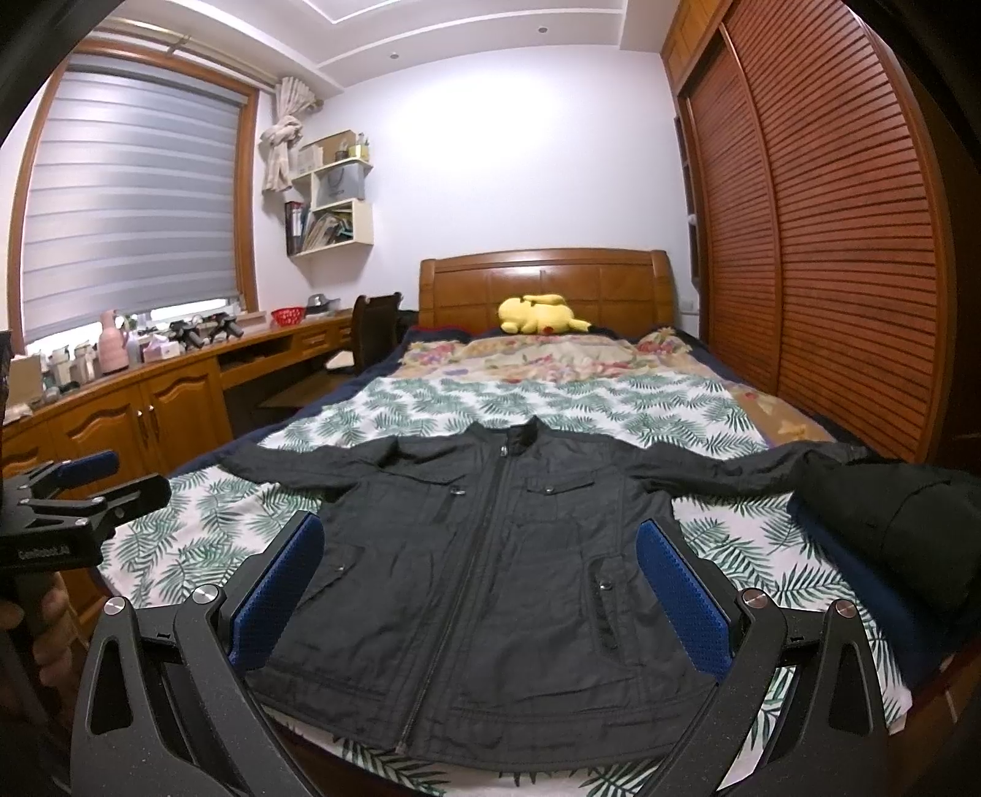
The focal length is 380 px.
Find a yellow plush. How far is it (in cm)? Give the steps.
Location: (540, 315)
Edge pixels: (497, 315), (574, 313)
Size in pixels = sqrt((574 - 497)^2 + (315 - 313)^2) = 77 px
Real size: about 39.1 cm
Depth = focal length * real size / size in pixels = 380 * 39.1 / 77 = 193.0 cm
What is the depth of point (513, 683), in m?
0.244
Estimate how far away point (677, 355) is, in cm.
144.9
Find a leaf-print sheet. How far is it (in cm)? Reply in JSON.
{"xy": [612, 392], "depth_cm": 103.7}
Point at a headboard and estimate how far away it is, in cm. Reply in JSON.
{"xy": [545, 276], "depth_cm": 197.5}
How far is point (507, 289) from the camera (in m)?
2.031
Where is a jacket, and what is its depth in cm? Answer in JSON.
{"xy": [490, 588], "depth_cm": 37.0}
